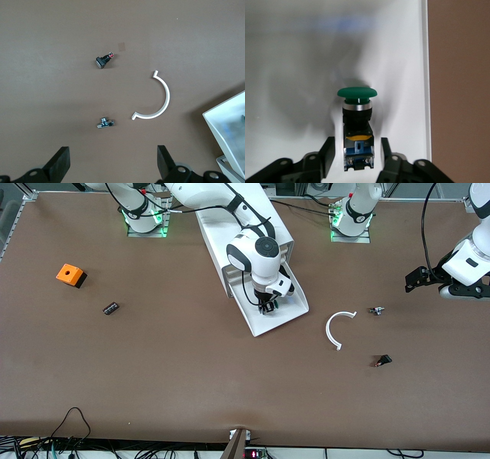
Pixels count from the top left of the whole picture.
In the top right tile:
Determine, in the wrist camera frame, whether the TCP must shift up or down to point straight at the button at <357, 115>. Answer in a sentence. Per the wrist feed, pointing the jaws at the button at <357, 115> needs a move up.
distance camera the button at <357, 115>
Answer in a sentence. The range from the camera to the button at <357, 115> is 13.7 cm.
